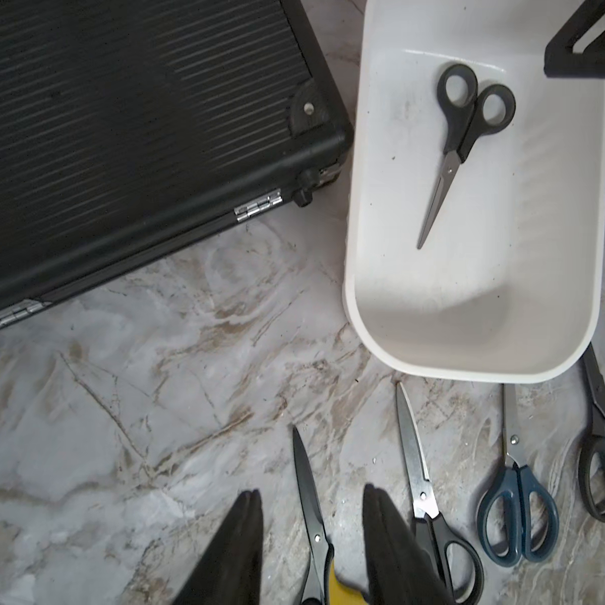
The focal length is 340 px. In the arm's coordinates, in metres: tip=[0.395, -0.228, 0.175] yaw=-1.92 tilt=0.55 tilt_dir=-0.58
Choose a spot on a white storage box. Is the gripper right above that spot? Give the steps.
White storage box: pixel (483, 305)
Going straight down, the gripper lands at: (286, 399)
Error right in the image ≈ 0.156 m
Error up in the image ≈ 0.065 m
Image right, in the arm's axes = (cos(yaw), sin(yaw)) = (cos(-1.92), sin(-1.92)) = (-0.342, -0.940)
Image up, in the arm's axes = (-sin(yaw), cos(yaw)) = (0.940, -0.342)
Move = error right · image right + error up · image up = 0.156 · (-0.342, -0.940) + 0.065 · (0.940, -0.342) = (0.008, -0.169) m
Goal = tip + move = (0.395, -0.228) + (0.008, -0.169) = (0.403, -0.397) m
Length of the move = √(0.008² + (-0.169)²) = 0.169 m
Lined up (within 0.02 m)? 0.169 ≥ 0.02, so no
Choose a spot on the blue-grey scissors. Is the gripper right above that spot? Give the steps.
Blue-grey scissors: pixel (517, 484)
Going straight down, the gripper lands at: (286, 399)
Error right in the image ≈ 0.180 m
Error up in the image ≈ -0.064 m
Image right, in the arm's axes = (cos(yaw), sin(yaw)) = (cos(-1.92), sin(-1.92)) = (-0.342, -0.940)
Image up, in the arm's axes = (-sin(yaw), cos(yaw)) = (0.940, -0.342)
Move = error right · image right + error up · image up = 0.180 · (-0.342, -0.940) + (-0.064) · (0.940, -0.342) = (-0.122, -0.147) m
Goal = tip + move = (0.395, -0.228) + (-0.122, -0.147) = (0.273, -0.375) m
Length of the move = √((-0.122)² + (-0.147)²) = 0.191 m
Lined up (within 0.02 m)? 0.191 ≥ 0.02, so no
